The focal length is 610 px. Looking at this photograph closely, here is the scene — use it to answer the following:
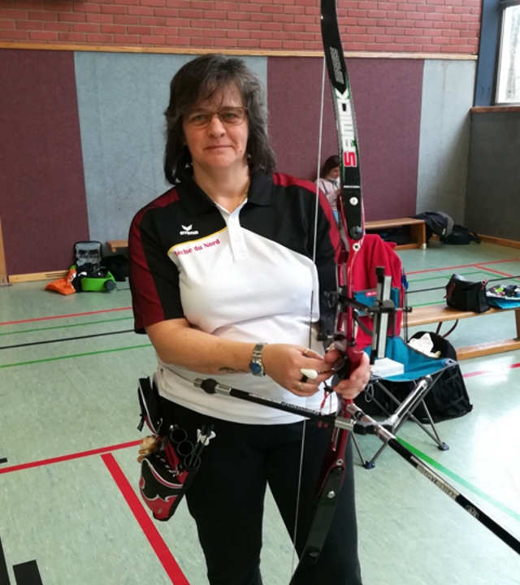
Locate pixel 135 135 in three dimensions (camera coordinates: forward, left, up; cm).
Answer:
(562, 114, 144)

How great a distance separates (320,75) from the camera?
247 inches

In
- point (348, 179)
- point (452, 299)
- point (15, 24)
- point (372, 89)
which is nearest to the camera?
point (348, 179)

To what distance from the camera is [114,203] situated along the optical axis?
5695mm

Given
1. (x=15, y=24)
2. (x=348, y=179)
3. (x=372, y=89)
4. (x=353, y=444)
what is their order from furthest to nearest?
(x=372, y=89) → (x=15, y=24) → (x=353, y=444) → (x=348, y=179)

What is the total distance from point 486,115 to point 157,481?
6632mm

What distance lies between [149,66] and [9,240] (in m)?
1.98

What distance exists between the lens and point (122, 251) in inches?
226

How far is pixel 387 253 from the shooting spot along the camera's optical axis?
2.44 metres

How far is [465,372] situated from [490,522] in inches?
105

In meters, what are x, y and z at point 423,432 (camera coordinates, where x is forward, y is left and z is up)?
(2.64, -0.70, -0.60)

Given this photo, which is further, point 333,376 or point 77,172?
point 77,172

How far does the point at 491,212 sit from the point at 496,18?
6.98 feet

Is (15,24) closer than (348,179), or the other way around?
(348,179)

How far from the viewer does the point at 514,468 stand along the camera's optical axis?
2.31 metres

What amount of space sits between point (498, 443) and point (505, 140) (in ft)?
16.2

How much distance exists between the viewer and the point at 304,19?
600 centimetres

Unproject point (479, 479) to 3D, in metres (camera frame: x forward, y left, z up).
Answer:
(2.24, -0.80, -0.68)

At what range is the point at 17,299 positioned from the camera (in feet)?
16.1

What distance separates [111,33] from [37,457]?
4.11m

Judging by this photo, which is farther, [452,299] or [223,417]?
[452,299]

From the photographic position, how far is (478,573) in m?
1.78

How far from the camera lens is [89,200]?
558cm
